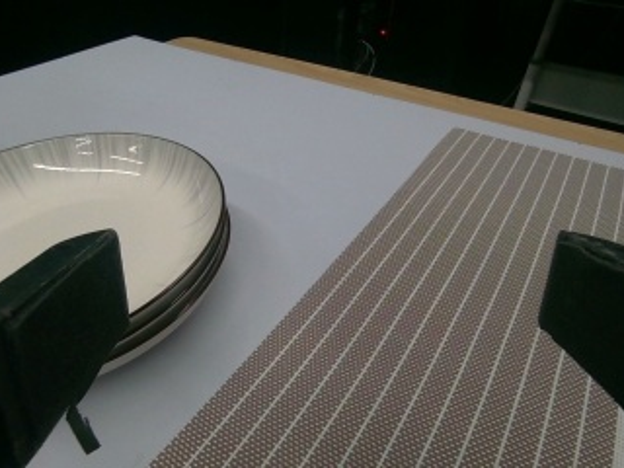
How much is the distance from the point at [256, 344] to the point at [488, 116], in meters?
0.358 meters
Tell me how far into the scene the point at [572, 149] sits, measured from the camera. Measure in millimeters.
366 millimeters
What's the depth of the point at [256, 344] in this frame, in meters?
0.212 meters
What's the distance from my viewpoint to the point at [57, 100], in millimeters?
437 millimeters
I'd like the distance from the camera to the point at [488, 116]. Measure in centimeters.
44.2 centimeters
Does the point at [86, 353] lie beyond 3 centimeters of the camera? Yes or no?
Yes
